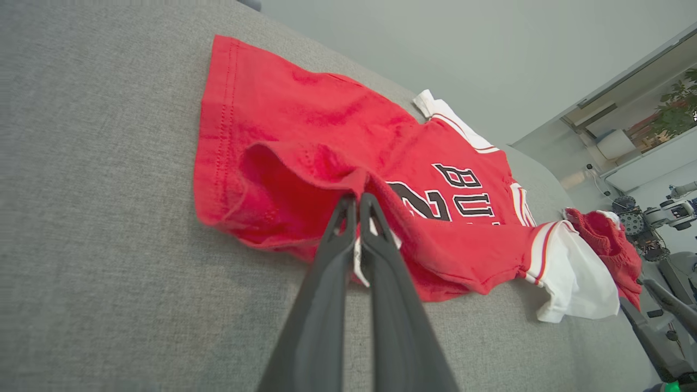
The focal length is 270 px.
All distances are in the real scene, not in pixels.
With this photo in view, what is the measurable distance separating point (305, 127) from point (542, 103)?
2.803ft

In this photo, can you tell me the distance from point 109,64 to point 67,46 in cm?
2.5

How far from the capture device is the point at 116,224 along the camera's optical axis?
12.1 centimetres

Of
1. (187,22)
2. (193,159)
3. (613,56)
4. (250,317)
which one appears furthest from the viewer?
(613,56)

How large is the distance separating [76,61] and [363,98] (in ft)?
0.67

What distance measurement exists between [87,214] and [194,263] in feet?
0.17

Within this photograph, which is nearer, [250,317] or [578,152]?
[250,317]

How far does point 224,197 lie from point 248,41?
0.17 meters

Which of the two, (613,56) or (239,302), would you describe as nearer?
(239,302)

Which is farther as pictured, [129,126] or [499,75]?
[499,75]

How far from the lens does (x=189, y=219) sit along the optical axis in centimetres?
13.8

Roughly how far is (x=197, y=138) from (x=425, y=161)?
0.654 feet

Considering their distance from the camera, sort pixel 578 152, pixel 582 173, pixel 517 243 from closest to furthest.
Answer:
pixel 517 243 < pixel 582 173 < pixel 578 152

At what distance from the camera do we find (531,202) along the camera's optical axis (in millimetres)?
403

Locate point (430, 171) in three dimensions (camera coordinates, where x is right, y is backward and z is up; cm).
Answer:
(8.2, -26.5, 1.6)

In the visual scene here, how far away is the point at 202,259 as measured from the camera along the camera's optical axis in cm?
13.3

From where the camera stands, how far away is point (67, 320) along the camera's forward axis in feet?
0.32

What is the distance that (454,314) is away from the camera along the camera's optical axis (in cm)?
20.3

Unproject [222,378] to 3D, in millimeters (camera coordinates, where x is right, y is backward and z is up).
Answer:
(-57, -117, -87)

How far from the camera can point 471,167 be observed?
308 millimetres

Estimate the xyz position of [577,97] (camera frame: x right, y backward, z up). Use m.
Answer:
(0.667, -0.752, 0.265)

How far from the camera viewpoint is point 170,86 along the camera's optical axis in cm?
17.0

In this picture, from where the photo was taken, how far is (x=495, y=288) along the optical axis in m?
0.24
